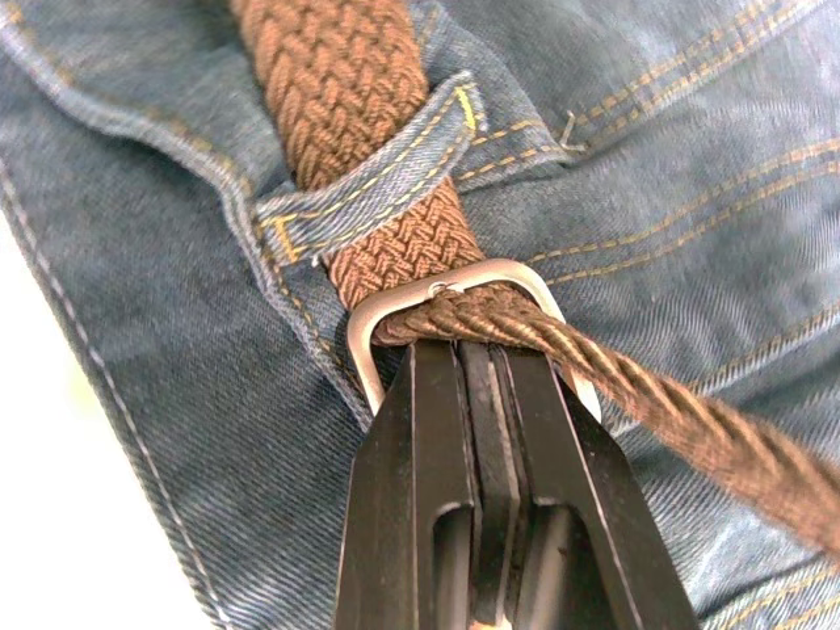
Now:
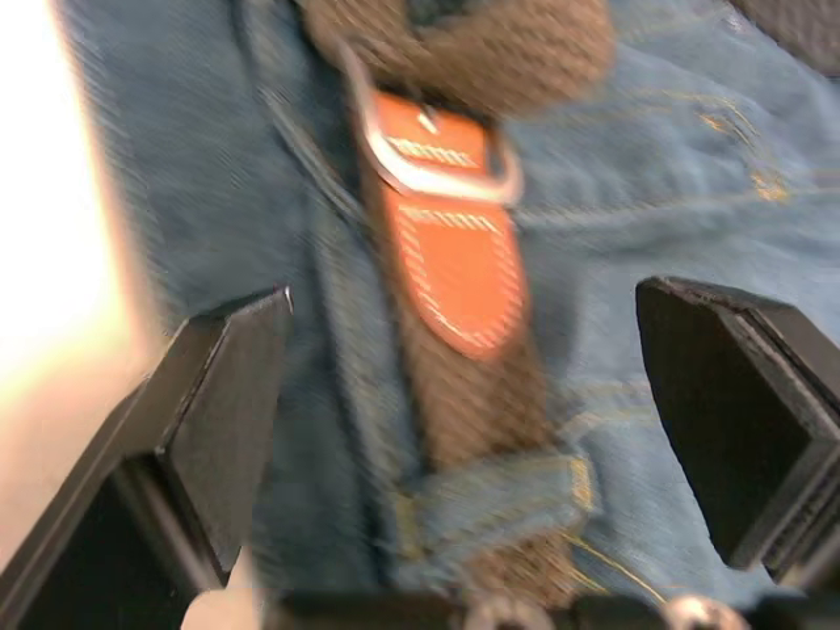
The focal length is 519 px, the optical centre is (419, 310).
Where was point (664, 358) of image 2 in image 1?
on the gripper
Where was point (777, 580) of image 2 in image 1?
on the gripper
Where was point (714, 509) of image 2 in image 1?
on the gripper
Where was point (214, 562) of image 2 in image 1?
on the gripper
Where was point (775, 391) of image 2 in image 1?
on the gripper
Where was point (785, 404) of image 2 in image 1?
on the gripper
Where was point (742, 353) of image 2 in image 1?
on the gripper
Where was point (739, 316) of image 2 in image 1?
on the gripper
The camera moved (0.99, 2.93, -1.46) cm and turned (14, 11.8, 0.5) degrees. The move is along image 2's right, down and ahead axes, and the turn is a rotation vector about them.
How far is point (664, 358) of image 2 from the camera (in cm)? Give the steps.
Same point in image 1: it moves with the camera, so can't triangulate
Depth ≈ 9.1 cm
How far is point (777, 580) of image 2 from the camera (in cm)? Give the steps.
Same point in image 1: it moves with the camera, so can't triangulate
Depth ≈ 6.7 cm
